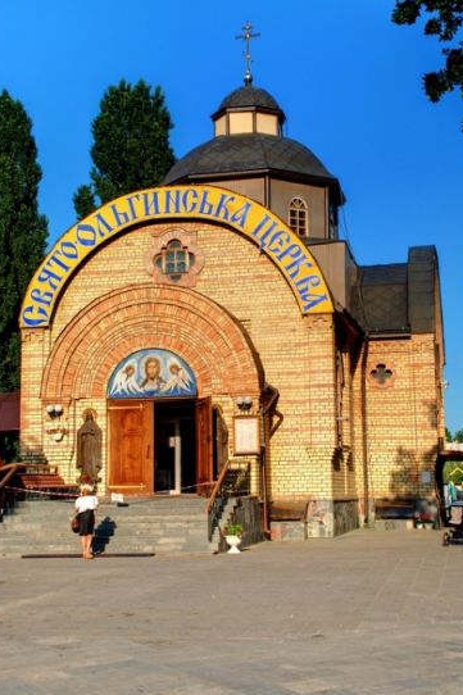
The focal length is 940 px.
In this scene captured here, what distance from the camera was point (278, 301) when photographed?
2200 centimetres

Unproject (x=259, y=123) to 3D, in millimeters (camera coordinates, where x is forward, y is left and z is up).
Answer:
(28702, -862, 6833)

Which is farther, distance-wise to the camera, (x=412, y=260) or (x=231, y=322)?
(x=412, y=260)

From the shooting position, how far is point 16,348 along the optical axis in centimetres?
3106

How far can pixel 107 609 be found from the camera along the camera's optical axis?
1059 cm

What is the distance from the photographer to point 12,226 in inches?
1274

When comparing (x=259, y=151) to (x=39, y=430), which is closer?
(x=39, y=430)

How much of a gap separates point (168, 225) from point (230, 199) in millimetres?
1709

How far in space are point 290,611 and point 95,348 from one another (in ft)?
42.1

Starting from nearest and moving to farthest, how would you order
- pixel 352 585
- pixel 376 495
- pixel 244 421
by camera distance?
pixel 352 585
pixel 244 421
pixel 376 495

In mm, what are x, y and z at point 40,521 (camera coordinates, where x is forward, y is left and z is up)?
(19037, 3869, -3519)

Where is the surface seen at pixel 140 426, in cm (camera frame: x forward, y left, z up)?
(2179, 211, -183)

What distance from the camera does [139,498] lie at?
828 inches

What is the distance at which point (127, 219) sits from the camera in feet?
74.9

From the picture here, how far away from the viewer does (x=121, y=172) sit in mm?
35988

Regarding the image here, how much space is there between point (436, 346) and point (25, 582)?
53.5 feet

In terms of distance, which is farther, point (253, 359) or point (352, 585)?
point (253, 359)

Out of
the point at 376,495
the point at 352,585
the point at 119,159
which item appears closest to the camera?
the point at 352,585

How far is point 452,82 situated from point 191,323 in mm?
8828

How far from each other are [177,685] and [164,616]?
3429 mm

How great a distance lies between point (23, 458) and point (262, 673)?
1585cm

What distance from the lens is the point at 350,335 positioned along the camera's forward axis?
24050mm

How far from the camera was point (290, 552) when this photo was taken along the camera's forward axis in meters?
17.4
